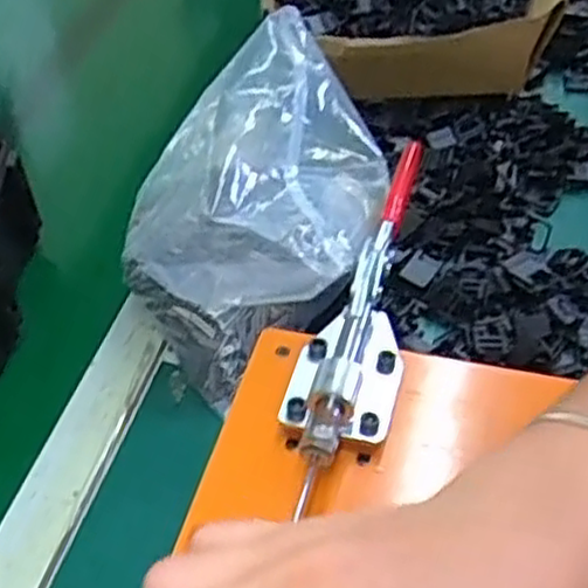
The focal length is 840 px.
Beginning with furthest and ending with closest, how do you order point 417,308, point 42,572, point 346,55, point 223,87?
point 346,55 → point 417,308 → point 223,87 → point 42,572

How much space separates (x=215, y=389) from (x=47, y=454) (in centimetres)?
10.7

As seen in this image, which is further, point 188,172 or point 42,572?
point 188,172

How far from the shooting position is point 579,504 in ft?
0.82

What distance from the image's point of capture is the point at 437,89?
697mm

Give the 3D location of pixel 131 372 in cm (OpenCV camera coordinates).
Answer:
(-10.3, 5.0, 52.3)

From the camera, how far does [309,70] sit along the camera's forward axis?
0.51 metres

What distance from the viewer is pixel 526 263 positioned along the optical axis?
0.56m

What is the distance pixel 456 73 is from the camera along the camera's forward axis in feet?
2.25

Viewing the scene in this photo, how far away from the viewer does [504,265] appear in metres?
0.56

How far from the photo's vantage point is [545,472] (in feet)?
0.87

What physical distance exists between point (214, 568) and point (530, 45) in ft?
1.83

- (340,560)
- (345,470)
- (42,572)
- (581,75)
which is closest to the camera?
(340,560)

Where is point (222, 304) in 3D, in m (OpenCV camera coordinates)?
(-0.043, 0.007, 0.496)

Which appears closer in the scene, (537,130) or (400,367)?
(400,367)

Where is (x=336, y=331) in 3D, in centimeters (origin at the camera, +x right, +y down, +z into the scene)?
(2.0, 1.9, 41.3)

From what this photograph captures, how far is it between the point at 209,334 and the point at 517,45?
1.146 ft

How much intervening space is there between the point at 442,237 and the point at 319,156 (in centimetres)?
10.7

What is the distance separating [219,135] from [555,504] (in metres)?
0.31

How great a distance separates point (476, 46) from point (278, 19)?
212mm

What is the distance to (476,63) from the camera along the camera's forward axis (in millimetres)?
682

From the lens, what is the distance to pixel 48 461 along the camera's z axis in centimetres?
46.7

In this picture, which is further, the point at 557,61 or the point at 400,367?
the point at 557,61
